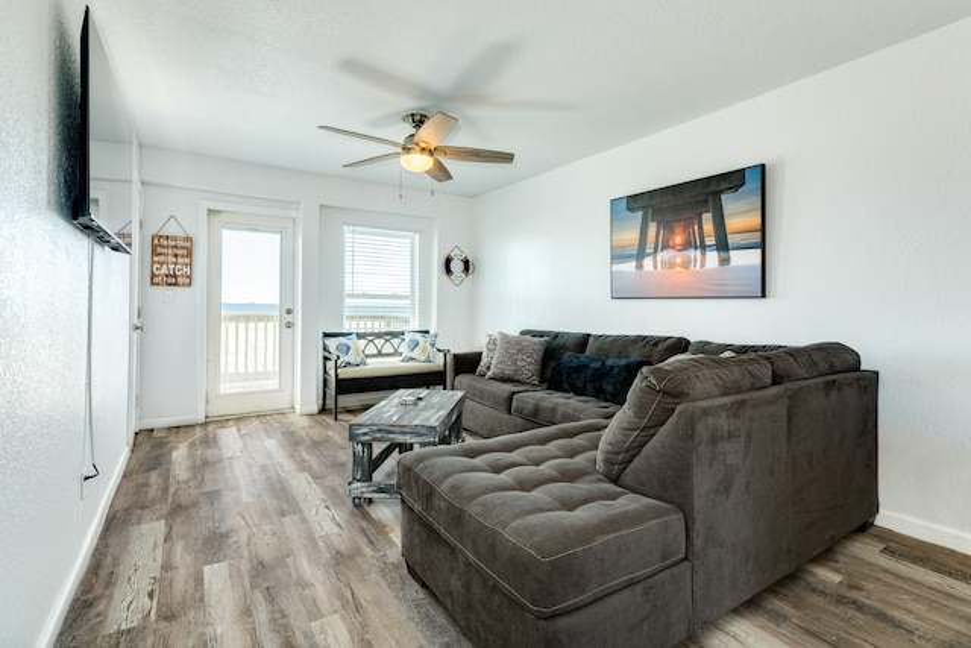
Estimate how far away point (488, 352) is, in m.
4.23
